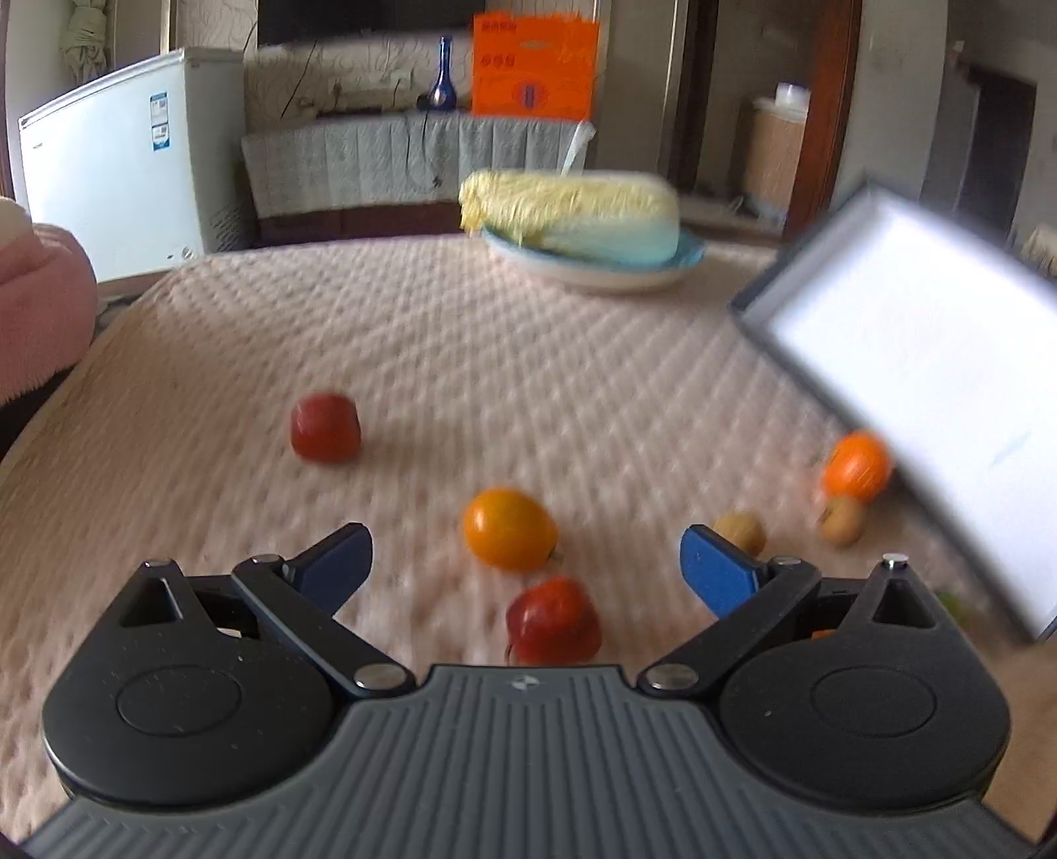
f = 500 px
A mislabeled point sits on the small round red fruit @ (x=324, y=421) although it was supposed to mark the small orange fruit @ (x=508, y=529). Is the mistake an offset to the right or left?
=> left
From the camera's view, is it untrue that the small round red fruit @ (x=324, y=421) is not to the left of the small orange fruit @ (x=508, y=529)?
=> yes
